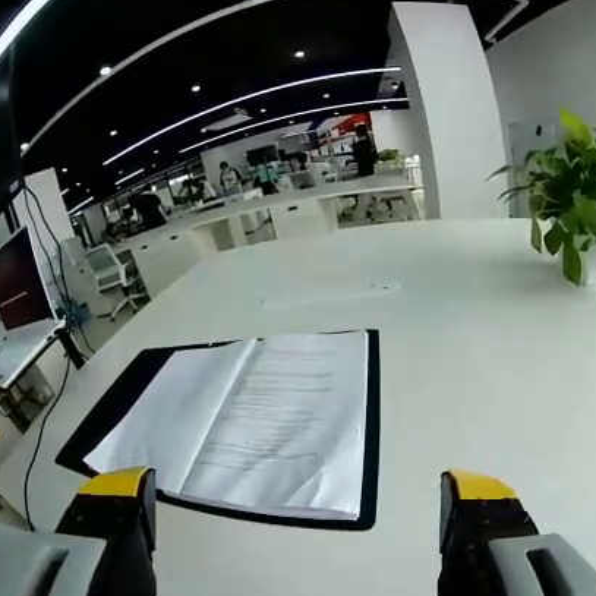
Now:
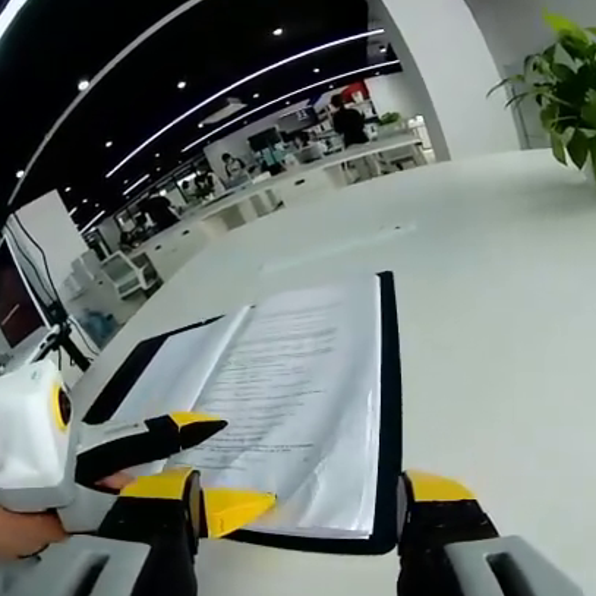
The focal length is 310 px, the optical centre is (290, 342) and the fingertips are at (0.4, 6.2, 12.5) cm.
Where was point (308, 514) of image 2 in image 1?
[316, 499]
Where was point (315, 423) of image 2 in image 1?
[319, 441]
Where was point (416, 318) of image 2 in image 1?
[397, 371]
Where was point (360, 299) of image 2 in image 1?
[352, 351]
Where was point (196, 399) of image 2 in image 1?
[217, 414]
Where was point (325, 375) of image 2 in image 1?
[325, 408]
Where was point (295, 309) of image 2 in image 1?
[298, 351]
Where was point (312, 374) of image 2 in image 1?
[315, 406]
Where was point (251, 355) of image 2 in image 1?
[262, 384]
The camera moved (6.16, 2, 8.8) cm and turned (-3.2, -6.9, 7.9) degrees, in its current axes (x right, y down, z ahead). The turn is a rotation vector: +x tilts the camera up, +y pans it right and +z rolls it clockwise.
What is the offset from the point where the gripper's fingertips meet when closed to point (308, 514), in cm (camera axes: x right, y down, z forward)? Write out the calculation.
Match in image 1: (316, 499)
Lens distortion: too large to triangulate
Depth by eye ≈ 16.0 cm
Right of the camera ≈ 1.0 cm
Down from the camera ≈ 10.0 cm
Offset = (right, down, depth) - fingertips = (1.0, 10.0, 16.0) - (0.4, 6.2, 12.5) = (0.6, 3.8, 3.5) cm
Between the fingers? no
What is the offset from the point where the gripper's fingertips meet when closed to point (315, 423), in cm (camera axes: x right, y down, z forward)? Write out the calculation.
Match in image 1: (319, 441)
Lens distortion: small
Corrected for the turn = (319, 441) rotated by (3.2, 6.9, -7.9) degrees = (369, 417)
Disparity in x = 369 - 315 = 54 px
Pixels from centre = 369 - 290 = 79 px
Depth = (focal length × move right - pixels from centre × move ahead) / disparity = (310 × 6.16 - 79 × 8.8) / 54 = (1909.6 - 695.2) / 54 = 1214.4 / 54 = 22.5 cm
Right of the camera ≈ 1.9 cm
Down from the camera ≈ 6.1 cm
Offset = (right, down, depth) - fingertips = (1.9, 6.1, 22.5) - (0.4, 6.2, 12.5) = (1.5, -0.1, 10.0) cm
Between the fingers? no
